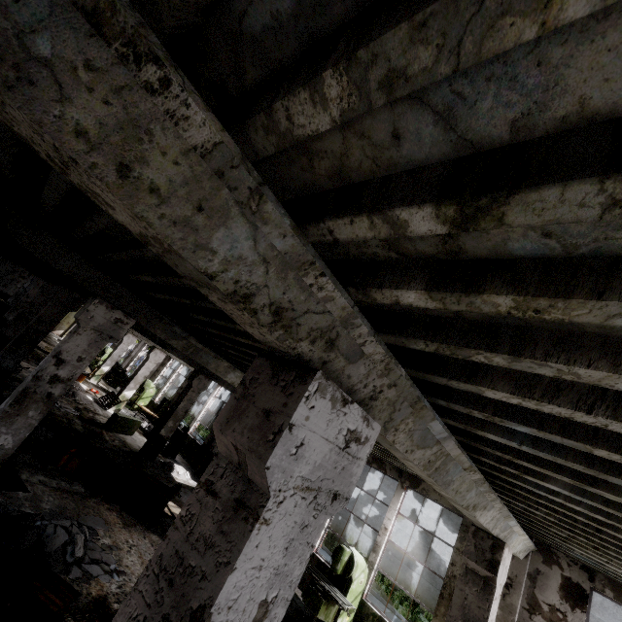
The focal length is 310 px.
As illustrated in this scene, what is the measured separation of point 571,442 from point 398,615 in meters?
15.6

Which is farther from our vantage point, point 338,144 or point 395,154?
point 338,144

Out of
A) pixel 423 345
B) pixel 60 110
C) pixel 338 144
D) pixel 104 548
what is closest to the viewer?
pixel 60 110

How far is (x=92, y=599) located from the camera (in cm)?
494

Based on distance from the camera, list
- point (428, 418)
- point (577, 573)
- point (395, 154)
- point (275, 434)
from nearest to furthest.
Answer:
point (395, 154) < point (275, 434) < point (428, 418) < point (577, 573)

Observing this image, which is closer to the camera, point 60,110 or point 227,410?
point 60,110

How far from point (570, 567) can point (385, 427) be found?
8.38 metres

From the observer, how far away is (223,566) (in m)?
1.44

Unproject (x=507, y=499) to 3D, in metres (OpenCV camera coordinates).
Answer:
(3.19, 3.05, 5.04)

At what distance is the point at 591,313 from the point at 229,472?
6.09 feet

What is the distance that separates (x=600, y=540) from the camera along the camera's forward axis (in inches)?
165

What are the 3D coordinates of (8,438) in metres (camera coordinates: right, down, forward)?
(-5.16, 2.18, 5.30)

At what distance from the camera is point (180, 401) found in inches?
532

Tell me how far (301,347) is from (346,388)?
0.51 m

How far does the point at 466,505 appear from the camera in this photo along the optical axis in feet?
13.0

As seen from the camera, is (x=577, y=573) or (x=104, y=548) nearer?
(x=104, y=548)

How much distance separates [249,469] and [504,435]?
94.5 inches

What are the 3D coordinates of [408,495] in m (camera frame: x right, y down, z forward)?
(5.80, 10.93, 18.45)

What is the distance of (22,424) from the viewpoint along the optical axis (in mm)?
5406

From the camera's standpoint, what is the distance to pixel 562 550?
22.2 feet

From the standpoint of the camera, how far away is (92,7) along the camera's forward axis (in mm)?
869

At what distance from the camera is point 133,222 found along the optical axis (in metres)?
1.21

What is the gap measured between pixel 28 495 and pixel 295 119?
9011mm
